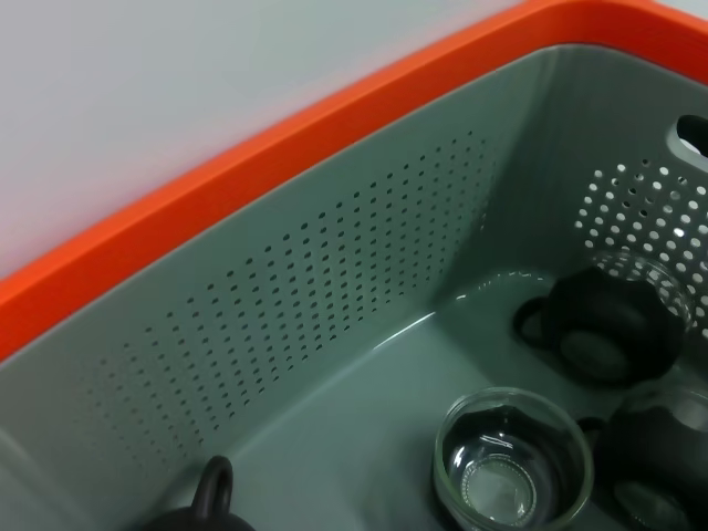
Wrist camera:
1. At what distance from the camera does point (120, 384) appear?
~11.2 inches
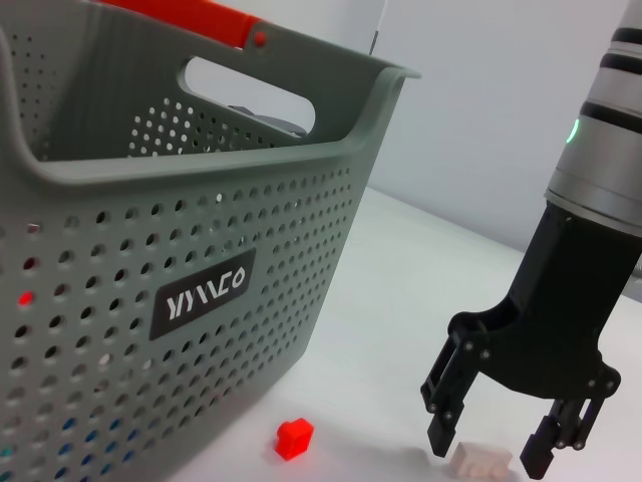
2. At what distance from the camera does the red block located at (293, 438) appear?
~12.2 inches
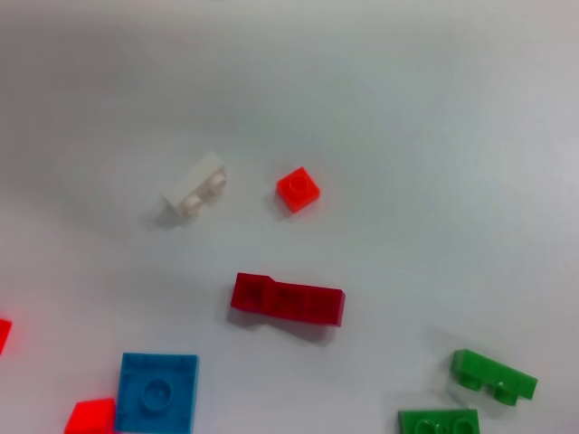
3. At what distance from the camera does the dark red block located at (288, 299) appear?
~9.7 inches
